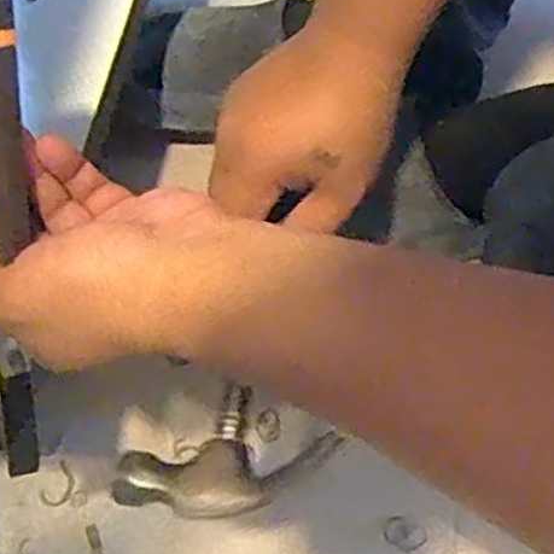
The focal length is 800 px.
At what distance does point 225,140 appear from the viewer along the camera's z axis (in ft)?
1.264

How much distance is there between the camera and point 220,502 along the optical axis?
1.198 ft

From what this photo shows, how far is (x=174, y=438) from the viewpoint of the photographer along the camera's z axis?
1.820ft

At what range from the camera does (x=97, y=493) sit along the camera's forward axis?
55.6 cm

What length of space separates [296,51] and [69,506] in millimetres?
339

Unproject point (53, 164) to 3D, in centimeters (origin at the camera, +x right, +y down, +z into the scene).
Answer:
(-9.8, -5.0, 35.6)

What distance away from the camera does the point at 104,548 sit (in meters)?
0.544

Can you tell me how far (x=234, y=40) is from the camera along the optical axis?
584 mm

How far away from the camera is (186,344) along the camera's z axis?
0.291m

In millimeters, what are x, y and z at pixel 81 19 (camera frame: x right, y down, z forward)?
(-126, -166, 505)

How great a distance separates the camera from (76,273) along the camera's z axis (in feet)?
0.991

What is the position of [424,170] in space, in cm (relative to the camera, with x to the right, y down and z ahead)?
(9.5, -6.9, 50.8)

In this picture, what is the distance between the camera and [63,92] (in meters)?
0.478
